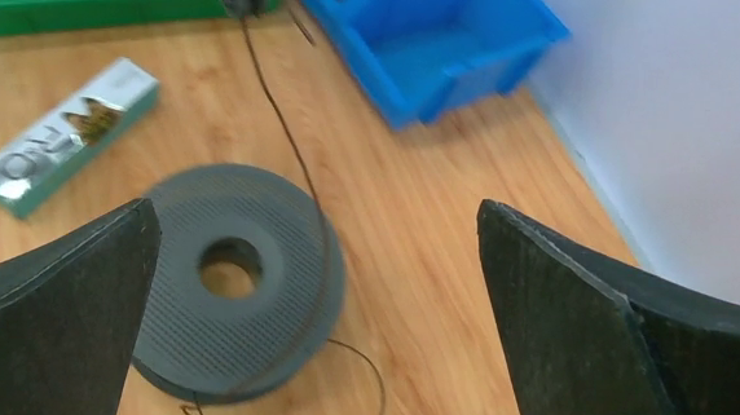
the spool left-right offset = left: 7.8 centimeters
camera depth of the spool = 52.6 centimeters
